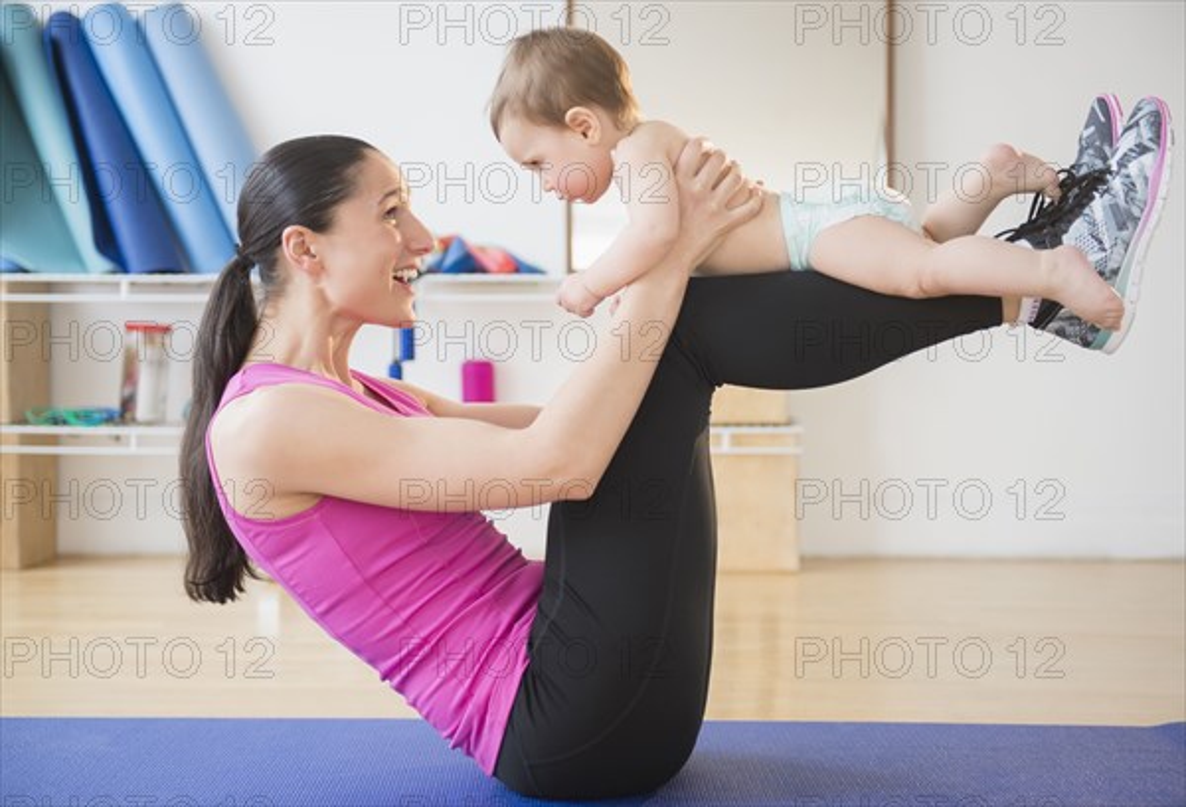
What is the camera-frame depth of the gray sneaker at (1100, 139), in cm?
171.1
